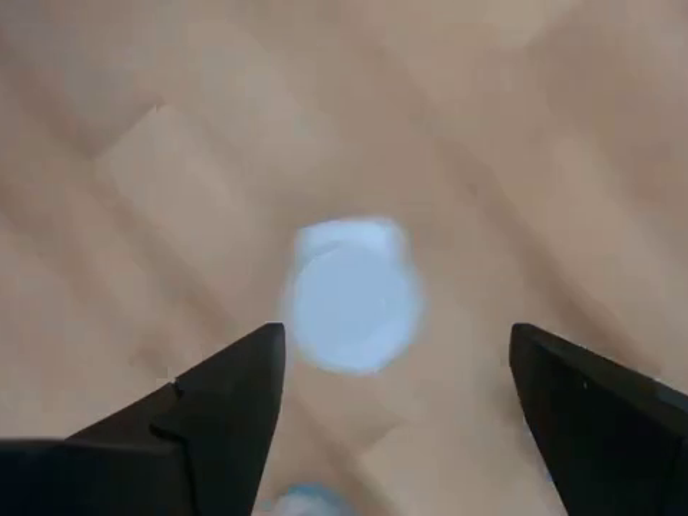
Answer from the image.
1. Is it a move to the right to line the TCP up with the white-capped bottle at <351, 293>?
no
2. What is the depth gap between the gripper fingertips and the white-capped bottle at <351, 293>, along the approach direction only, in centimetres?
3.1 centimetres
